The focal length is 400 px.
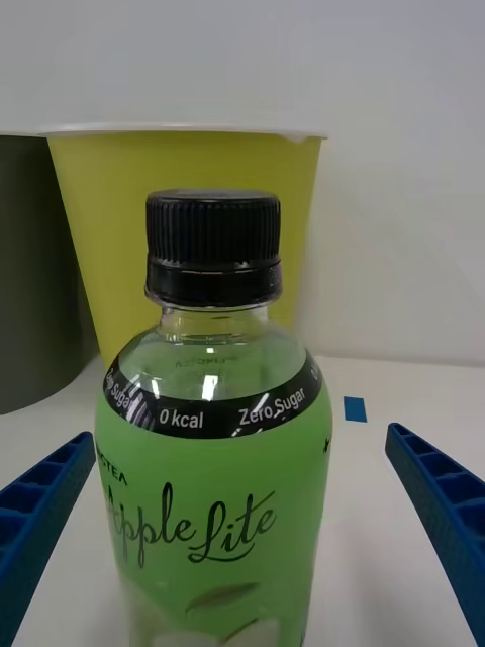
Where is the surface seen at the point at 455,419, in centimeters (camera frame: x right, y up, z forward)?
(19.5, -8.3, 35.4)

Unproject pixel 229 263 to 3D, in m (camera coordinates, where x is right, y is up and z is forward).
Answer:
(-0.002, 0.013, 0.079)

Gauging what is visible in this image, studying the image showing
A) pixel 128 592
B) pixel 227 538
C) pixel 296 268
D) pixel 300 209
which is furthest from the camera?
pixel 296 268

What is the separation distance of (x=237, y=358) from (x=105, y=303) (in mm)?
220

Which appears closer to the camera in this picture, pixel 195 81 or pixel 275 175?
pixel 275 175

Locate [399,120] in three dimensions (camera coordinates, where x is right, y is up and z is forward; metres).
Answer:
(0.149, 0.190, 0.363)

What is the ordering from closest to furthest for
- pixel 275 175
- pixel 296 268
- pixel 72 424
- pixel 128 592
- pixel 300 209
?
1. pixel 128 592
2. pixel 275 175
3. pixel 300 209
4. pixel 296 268
5. pixel 72 424

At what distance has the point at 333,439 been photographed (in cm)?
32.8

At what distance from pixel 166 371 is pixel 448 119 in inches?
15.53

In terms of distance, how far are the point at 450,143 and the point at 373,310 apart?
177 millimetres

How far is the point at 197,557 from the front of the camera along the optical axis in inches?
3.41

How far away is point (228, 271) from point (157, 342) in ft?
0.08

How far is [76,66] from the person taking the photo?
385mm

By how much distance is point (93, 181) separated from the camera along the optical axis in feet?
0.77

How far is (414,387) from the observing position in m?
0.40

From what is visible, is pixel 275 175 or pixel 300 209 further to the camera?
pixel 300 209

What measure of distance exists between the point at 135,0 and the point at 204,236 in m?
0.41

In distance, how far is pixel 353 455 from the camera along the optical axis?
1.017ft

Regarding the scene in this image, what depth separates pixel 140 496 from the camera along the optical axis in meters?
0.08

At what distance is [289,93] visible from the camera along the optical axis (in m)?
0.37

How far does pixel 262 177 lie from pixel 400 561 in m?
0.24

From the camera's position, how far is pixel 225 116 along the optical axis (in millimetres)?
384
